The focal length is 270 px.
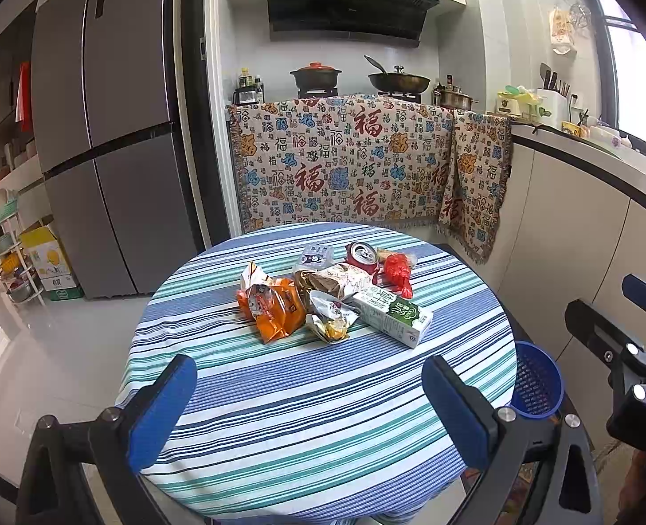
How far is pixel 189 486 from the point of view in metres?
0.180

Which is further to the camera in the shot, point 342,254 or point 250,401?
point 342,254

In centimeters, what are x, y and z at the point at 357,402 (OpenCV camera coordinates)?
(4.2, 16.2, 28.5)

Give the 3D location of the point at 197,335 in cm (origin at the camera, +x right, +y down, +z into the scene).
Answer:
(-19.2, 11.1, 37.3)

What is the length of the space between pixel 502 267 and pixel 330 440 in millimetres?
1009

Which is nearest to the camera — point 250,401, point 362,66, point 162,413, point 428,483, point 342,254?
point 162,413

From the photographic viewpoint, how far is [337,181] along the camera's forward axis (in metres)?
1.082

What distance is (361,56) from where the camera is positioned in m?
1.279

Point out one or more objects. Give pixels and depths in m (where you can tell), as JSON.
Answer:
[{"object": "orange snack bag", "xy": [275, 307], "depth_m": 0.367}, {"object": "red can", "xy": [362, 255], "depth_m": 0.478}, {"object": "crumpled foil wrapper", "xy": [328, 319], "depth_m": 0.365}, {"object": "grey fridge", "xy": [105, 146], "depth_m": 0.778}, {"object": "blue mesh bin", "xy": [534, 382]}, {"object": "striped round table", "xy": [313, 411], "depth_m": 0.274}]

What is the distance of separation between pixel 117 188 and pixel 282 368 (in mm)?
1086

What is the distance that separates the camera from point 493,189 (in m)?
0.883

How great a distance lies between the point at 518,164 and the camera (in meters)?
0.752

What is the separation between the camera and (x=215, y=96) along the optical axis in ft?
2.587

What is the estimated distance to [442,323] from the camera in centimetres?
39.5

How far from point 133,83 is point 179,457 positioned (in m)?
1.173

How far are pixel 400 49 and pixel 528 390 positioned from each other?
1.834 metres

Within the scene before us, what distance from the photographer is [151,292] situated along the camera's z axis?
1.187 m

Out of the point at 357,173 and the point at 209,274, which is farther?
the point at 357,173
